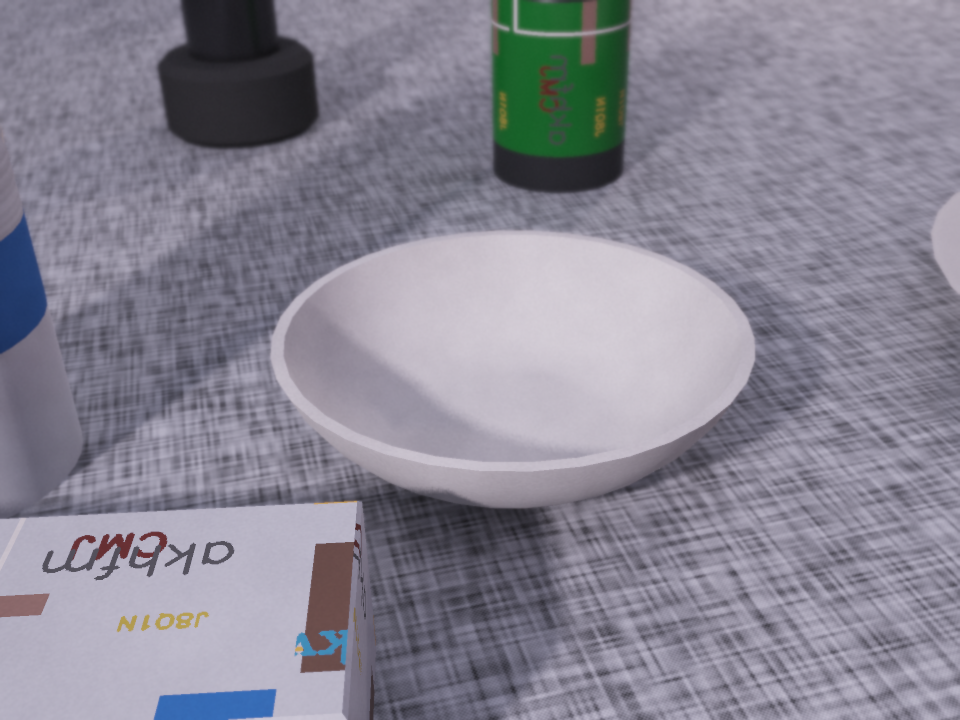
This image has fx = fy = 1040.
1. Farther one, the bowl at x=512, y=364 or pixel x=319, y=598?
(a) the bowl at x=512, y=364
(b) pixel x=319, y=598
a
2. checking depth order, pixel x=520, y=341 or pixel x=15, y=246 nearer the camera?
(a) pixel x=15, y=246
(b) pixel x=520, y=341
a
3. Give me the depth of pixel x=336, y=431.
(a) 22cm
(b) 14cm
a
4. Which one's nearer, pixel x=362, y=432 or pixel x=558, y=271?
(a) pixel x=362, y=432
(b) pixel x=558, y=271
a
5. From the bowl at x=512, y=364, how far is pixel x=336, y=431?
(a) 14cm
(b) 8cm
b
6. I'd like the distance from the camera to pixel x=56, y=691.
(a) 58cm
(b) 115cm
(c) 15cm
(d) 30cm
c
